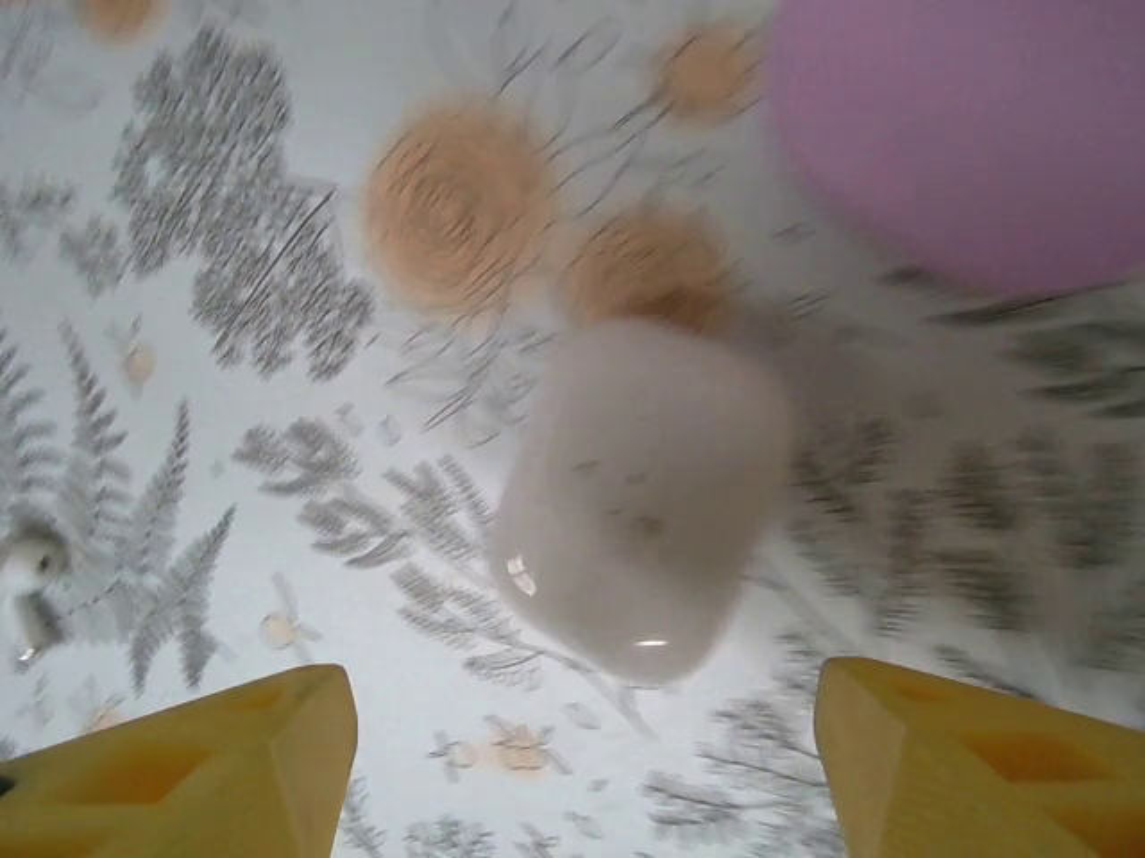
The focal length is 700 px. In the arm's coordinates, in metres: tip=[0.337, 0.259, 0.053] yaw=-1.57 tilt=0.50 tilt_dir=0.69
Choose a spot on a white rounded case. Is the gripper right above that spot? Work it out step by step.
White rounded case: at (646, 503)
Where the gripper would land: (655, 602)
Offset right in the image ≈ 0.003 m
Offset up in the image ≈ 0.022 m
Image right, in the arm's axes = (cos(yaw), sin(yaw)) = (cos(-1.57), sin(-1.57)) = (0.001, -1.000)
Image up, in the arm's axes = (-sin(yaw), cos(yaw)) = (1.000, 0.001)
Move = offset right × image right + offset up × image up = 0.003 × (0.001, -1.000) + 0.022 × (1.000, 0.001) = (0.022, -0.003) m
New position = tip + move = (0.337, 0.259) + (0.022, -0.003) = (0.359, 0.256) m
Length of the move = √(0.022² + (-0.003)²) = 0.022 m
Lined up (within 0.02 m)? 0.022 ≥ 0.02, so no
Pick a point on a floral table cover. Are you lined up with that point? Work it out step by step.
Floral table cover: at (233, 233)
Where the gripper would land: (655, 602)
Offset right in the image ≈ -0.095 m
Offset up in the image ≈ 0.077 m
Image right, in the arm's axes = (cos(yaw), sin(yaw)) = (cos(-1.57), sin(-1.57)) = (0.001, -1.000)
Image up, in the arm's axes = (-sin(yaw), cos(yaw)) = (1.000, 0.001)
Move = offset right × image right + offset up × image up = -0.095 × (0.001, -1.000) + 0.077 × (1.000, 0.001) = (0.077, 0.095) m
New position = tip + move = (0.337, 0.259) + (0.077, 0.095) = (0.414, 0.354) m
Length of the move = √(0.077² + 0.095²) = 0.122 m
Lined up (within 0.02 m)? 0.122 ≥ 0.02, so no
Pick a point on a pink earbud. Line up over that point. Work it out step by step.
Pink earbud: at (966, 127)
Where the gripper would land: (655, 602)
Offset right in the image ≈ 0.048 m
Offset up in the image ≈ 0.073 m
Image right, in the arm's axes = (cos(yaw), sin(yaw)) = (cos(-1.57), sin(-1.57)) = (0.001, -1.000)
Image up, in the arm's axes = (-sin(yaw), cos(yaw)) = (1.000, 0.001)
Move = offset right × image right + offset up × image up = 0.048 × (0.001, -1.000) + 0.073 × (1.000, 0.001) = (0.073, -0.048) m
New position = tip + move = (0.337, 0.259) + (0.073, -0.048) = (0.410, 0.211) m
Length of the move = √(0.073² + (-0.048)²) = 0.087 m
Lined up before the move (within 0.02 m)? 0.087 ≥ 0.02, so no
